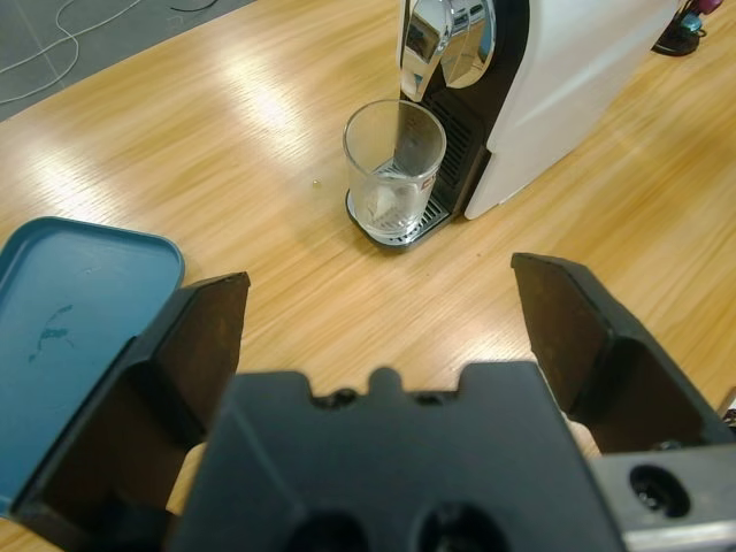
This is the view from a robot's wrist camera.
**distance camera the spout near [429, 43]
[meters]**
0.184 m

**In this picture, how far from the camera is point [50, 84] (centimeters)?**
135.0 cm

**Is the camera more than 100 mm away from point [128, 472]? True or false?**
false

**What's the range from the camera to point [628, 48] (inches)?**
9.5 in

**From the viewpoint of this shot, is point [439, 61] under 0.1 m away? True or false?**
false

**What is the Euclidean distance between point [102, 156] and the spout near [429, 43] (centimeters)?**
35.4 cm

